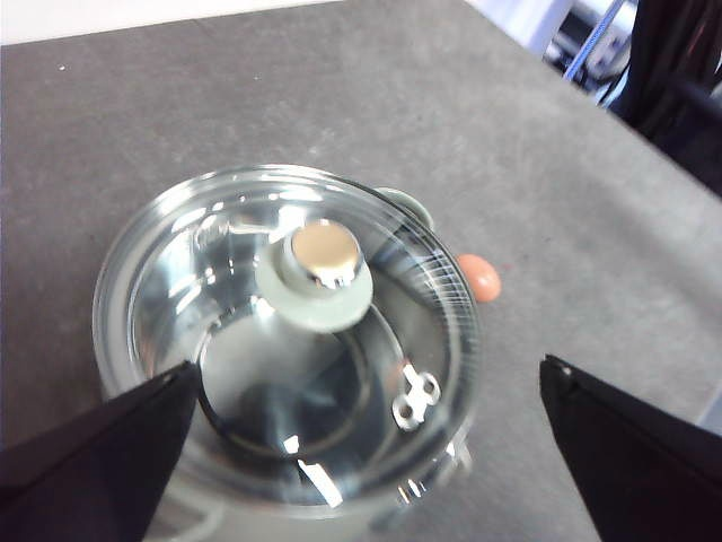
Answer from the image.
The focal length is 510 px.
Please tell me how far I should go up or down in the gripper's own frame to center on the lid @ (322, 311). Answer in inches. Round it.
down: 2

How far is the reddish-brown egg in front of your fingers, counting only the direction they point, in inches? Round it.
15

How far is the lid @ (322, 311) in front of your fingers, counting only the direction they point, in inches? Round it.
6

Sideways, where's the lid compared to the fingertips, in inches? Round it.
left: 1

